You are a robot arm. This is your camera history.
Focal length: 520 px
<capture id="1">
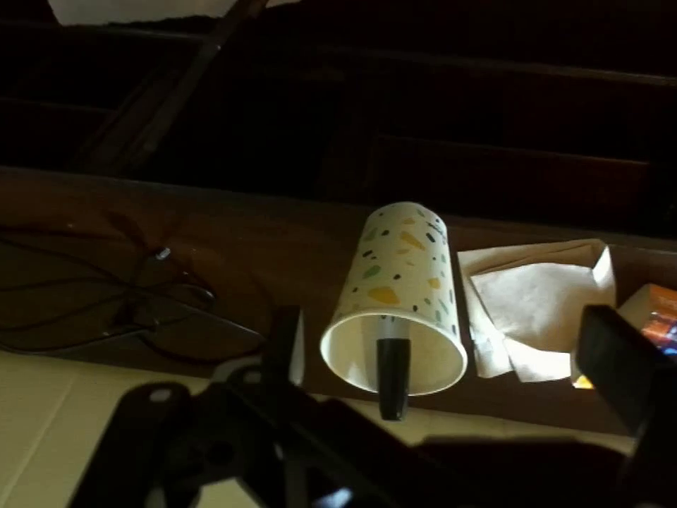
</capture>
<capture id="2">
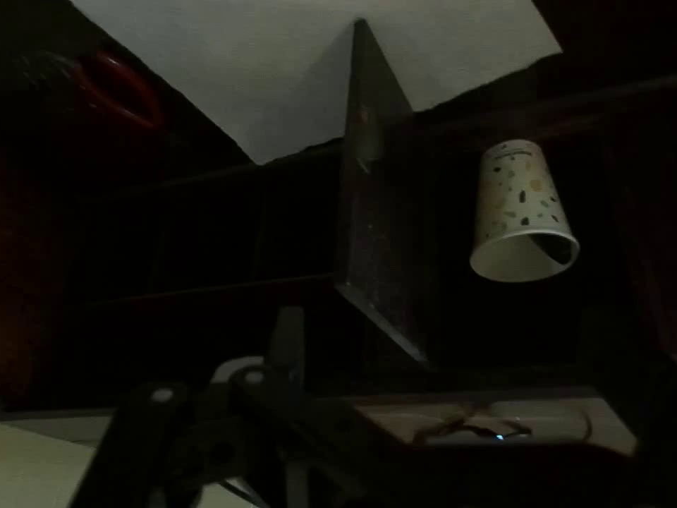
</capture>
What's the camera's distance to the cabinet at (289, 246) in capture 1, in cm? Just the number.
42.0
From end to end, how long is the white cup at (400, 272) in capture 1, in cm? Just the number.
13.7
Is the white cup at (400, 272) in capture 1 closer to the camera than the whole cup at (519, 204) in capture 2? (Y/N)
Y.
